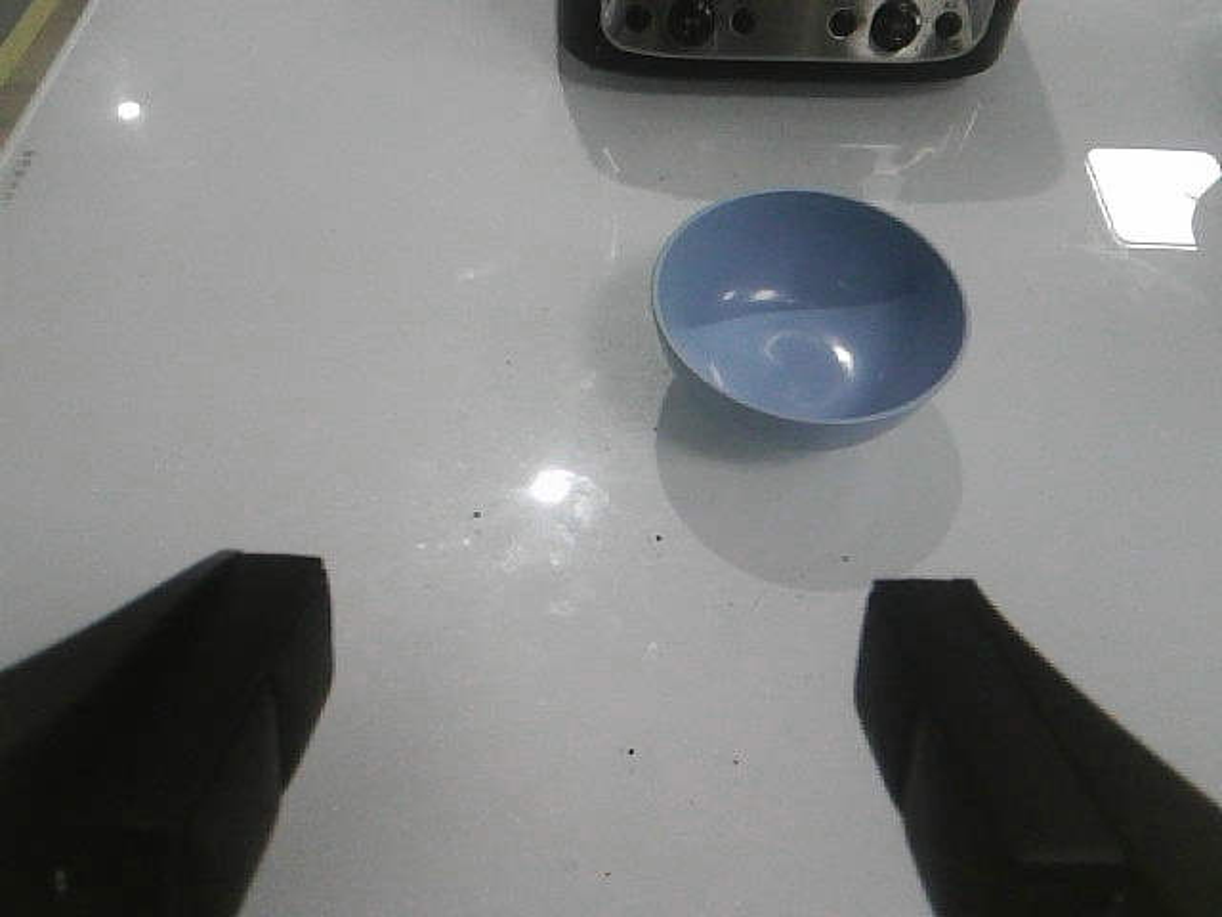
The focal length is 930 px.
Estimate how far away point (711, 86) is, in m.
0.579
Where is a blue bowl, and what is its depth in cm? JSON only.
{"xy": [812, 314], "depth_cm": 46.0}
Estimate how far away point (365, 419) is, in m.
0.429
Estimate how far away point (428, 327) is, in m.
0.461
